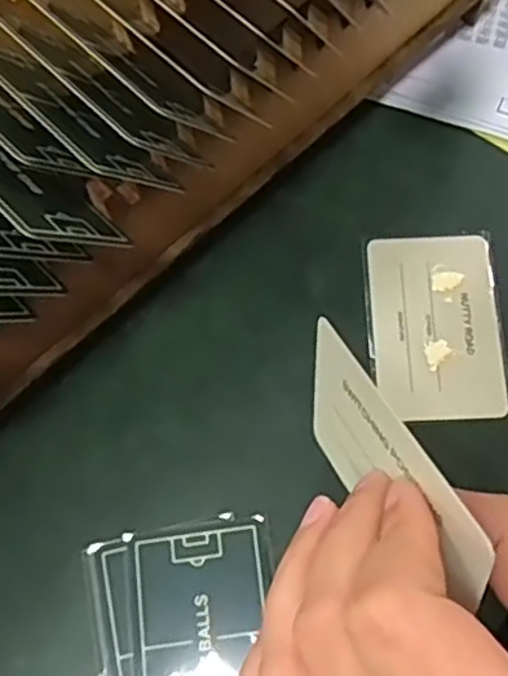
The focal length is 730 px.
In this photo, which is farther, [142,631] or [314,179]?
[314,179]

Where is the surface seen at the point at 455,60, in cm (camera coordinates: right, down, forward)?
(10.1, -13.8, 36.3)

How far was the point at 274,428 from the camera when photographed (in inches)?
12.22

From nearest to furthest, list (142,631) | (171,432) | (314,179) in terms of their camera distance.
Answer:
(142,631) < (171,432) < (314,179)

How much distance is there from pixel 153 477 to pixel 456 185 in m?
0.19

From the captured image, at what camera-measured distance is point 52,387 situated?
317 millimetres

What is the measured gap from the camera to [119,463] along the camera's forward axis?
30.8 centimetres

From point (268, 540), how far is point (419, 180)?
0.18m

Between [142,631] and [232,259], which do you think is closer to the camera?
[142,631]

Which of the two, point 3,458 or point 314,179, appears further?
point 314,179

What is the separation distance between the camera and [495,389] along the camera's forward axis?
0.30m

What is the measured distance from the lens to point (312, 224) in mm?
340

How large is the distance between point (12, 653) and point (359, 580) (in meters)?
0.19

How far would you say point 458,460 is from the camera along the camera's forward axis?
300 millimetres

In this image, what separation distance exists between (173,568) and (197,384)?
7.7cm

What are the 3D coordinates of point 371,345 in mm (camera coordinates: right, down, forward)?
(51, 3, 316)

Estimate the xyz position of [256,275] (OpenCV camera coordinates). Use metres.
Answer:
(0.002, -0.028, 0.332)

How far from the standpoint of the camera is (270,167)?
329 millimetres

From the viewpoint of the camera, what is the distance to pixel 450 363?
309mm

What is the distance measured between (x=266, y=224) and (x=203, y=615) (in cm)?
17.3

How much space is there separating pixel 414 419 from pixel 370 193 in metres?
0.11

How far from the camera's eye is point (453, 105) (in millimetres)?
352

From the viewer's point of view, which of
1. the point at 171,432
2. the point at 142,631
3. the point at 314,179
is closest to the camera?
the point at 142,631
